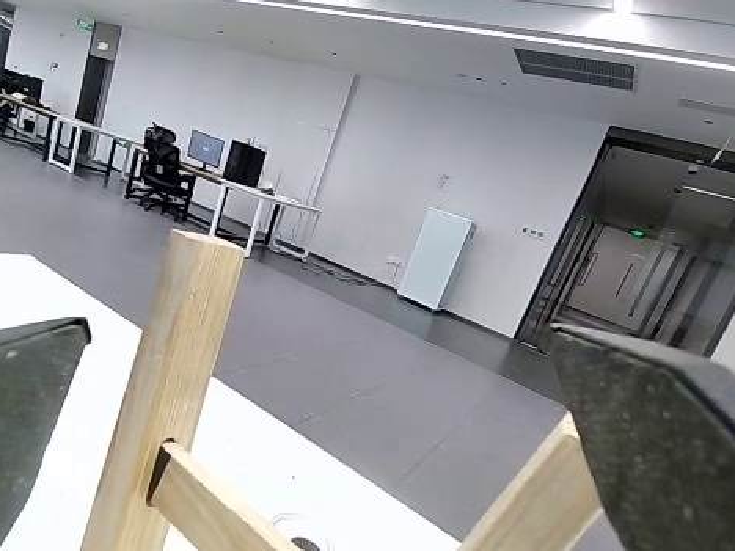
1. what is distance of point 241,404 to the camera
The photo places point 241,404 at a depth of 546 mm.
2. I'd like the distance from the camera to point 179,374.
Seen from the camera, point 179,374 lies at a depth of 208 mm.
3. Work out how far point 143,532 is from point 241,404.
Straight-line distance, point 143,532 to point 241,404: 346 mm.
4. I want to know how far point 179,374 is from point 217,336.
The estimated distance from point 217,336 to point 179,374 is 26 mm.
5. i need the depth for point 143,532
Seen from the camera, point 143,532 lies at a depth of 205 mm.
